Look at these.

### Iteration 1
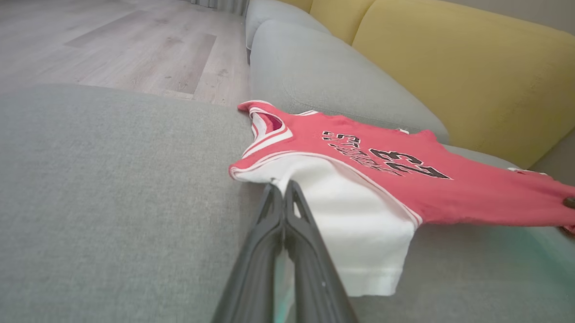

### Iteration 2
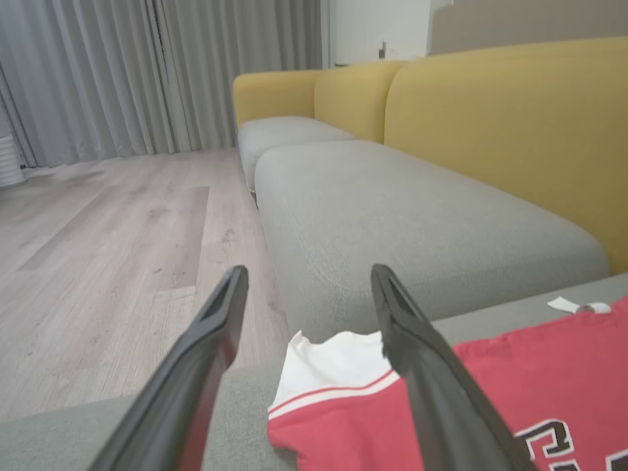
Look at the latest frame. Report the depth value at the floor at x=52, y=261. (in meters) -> 1.26
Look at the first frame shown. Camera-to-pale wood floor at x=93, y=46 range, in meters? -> 1.25
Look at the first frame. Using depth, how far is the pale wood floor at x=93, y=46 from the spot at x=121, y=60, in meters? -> 0.22
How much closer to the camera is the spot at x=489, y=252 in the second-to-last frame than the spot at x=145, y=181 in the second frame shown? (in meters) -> 2.06
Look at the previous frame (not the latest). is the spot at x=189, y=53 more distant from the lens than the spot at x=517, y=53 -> yep
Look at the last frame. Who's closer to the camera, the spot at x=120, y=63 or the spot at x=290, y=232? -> spot at x=290, y=232
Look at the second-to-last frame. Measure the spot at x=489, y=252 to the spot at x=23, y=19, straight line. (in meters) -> 2.29
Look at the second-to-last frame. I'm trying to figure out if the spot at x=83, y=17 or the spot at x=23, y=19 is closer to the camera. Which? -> spot at x=23, y=19
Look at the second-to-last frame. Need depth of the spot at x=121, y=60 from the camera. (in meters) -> 1.21
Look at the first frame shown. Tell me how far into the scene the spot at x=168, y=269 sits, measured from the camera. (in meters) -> 0.16
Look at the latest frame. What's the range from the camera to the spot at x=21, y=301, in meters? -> 1.02
